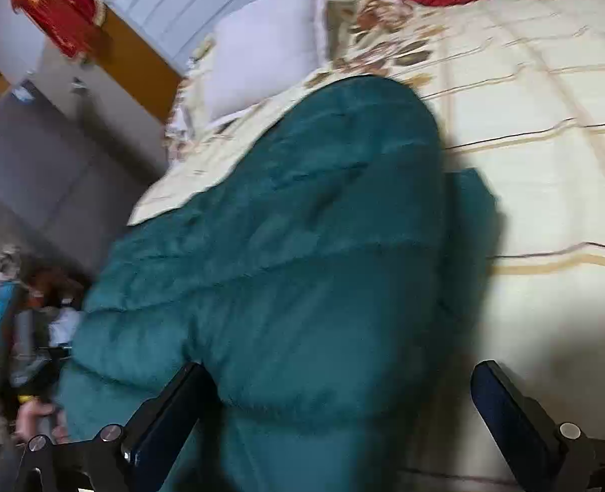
* **proximity winner the surface at (569, 110) vs the surface at (362, 290):** surface at (362, 290)
* **proximity winner the surface at (526, 391) vs the surface at (101, 134):** surface at (526, 391)
* **proximity winner the surface at (440, 383) vs the surface at (161, 183):** surface at (440, 383)
* **est. distance the surface at (101, 134) to the surface at (440, 383) (millimetres):** 2051
* **direct distance the surface at (577, 135)–the surface at (161, 183) (millimetres):** 937
